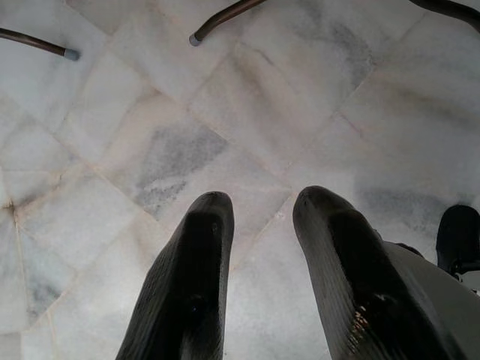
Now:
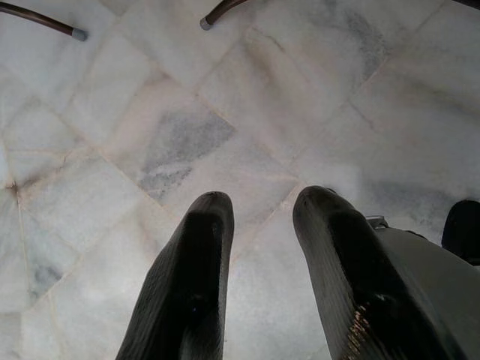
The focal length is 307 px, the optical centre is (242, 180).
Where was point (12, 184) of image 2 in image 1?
[9, 203]
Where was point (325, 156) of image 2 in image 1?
[317, 166]
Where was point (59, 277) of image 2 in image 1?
[58, 296]
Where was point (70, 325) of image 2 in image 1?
[70, 344]
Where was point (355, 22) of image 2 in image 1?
[341, 33]
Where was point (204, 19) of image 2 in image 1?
[193, 36]
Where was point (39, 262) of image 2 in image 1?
[37, 280]
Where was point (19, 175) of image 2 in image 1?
[15, 195]
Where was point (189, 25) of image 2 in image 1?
[179, 41]
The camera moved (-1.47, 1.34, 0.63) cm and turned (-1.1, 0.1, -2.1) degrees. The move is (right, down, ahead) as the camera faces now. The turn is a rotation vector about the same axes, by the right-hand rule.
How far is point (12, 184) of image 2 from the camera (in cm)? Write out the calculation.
Match in image 1: (9, 203)
Lens distortion: small
With the camera's turn undone = (9, 203) rotated by (1.1, -0.1, 2.1) degrees = (8, 189)
Parallax in y = 189 − 184 = 5 px, too small to triangulate
Estimated depth ≈ 76.5 cm
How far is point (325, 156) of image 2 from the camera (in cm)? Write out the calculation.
Match in image 1: (317, 166)
Lens distortion: small
With the camera's turn undone = (317, 166) rotated by (1.1, -0.1, 2.1) degrees = (317, 163)
Parallax in x = 317 − 325 = -8 px, too small to triangulate
Estimated depth ≈ 63.3 cm
